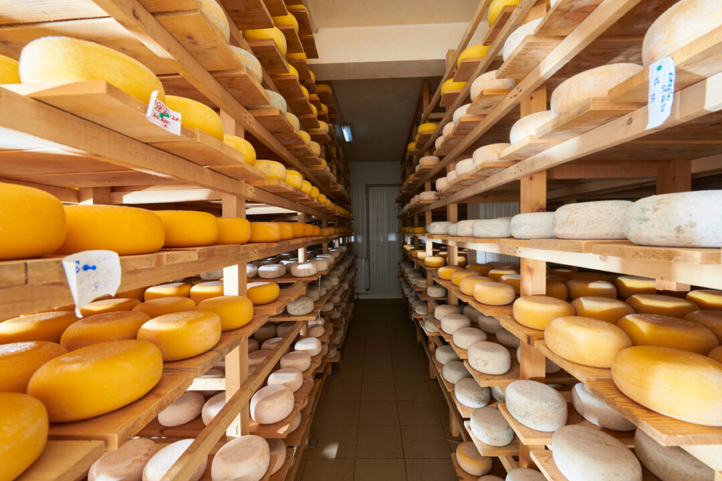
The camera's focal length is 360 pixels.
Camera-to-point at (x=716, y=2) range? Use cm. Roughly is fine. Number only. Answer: 64
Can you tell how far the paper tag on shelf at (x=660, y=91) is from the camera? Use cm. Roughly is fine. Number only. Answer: 65
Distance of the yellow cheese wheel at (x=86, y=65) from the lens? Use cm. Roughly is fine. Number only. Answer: 63
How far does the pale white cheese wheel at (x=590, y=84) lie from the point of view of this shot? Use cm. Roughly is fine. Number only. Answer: 89
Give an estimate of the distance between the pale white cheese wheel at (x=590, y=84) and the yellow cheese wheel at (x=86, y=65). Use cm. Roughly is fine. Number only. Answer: 110
